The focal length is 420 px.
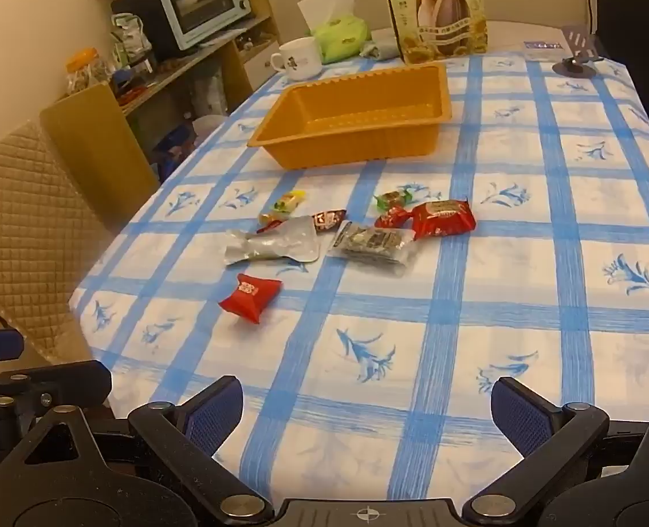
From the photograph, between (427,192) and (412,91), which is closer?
(427,192)

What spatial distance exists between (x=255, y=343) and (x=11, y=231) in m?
0.959

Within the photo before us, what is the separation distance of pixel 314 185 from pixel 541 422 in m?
0.505

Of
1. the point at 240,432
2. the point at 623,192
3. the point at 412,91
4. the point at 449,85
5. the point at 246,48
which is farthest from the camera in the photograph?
the point at 246,48

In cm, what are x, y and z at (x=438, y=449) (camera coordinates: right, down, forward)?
(8.1, 13.5, 28.3)

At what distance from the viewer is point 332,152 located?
572 mm

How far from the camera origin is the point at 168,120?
1633 millimetres

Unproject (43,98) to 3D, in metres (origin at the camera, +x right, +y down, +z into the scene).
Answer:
(-0.945, -0.548, 1.120)

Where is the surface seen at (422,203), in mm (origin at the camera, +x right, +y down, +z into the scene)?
(112, -70, 483)

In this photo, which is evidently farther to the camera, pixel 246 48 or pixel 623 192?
pixel 246 48

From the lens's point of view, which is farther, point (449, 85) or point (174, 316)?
point (449, 85)

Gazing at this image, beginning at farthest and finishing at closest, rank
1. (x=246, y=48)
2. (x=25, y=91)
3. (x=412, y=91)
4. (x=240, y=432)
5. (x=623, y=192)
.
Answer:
(x=246, y=48) > (x=25, y=91) > (x=412, y=91) > (x=623, y=192) > (x=240, y=432)

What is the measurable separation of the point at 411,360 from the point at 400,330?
3.2cm

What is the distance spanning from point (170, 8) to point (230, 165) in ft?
3.149

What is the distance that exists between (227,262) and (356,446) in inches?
10.73

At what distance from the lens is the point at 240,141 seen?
75.2cm

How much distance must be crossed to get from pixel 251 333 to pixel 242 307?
0.092ft

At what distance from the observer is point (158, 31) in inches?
49.57

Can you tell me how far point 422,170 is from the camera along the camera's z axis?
0.531m

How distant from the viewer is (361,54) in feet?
3.014

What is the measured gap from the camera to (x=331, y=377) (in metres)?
0.354

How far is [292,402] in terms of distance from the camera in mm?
348

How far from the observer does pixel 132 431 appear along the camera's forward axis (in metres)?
0.079
